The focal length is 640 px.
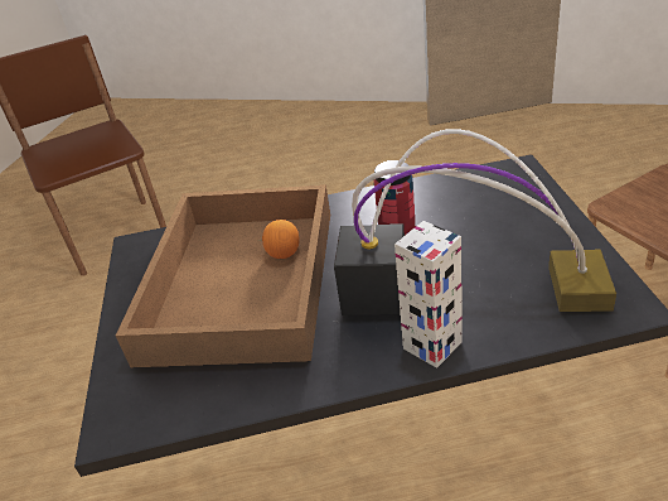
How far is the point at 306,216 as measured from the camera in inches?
52.34

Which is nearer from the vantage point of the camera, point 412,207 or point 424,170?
point 424,170

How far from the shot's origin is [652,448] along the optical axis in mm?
1834

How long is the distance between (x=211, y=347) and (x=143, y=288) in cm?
17.8

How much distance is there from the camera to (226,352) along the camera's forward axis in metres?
1.031

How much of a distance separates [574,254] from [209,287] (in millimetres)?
658

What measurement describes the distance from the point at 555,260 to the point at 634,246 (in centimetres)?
166.4

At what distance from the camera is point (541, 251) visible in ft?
3.820

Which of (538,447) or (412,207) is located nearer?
(412,207)

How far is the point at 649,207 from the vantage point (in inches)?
77.48

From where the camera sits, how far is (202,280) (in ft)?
3.993

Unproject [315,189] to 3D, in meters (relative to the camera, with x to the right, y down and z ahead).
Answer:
(-0.036, -0.123, 1.286)

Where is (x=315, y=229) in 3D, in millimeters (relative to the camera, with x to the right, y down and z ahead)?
(-33, -40, 1179)

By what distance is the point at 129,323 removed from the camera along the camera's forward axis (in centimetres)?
104.2

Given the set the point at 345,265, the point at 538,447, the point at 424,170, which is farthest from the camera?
the point at 538,447

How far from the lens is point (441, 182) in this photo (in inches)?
54.49

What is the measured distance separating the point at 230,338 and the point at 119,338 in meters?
0.177
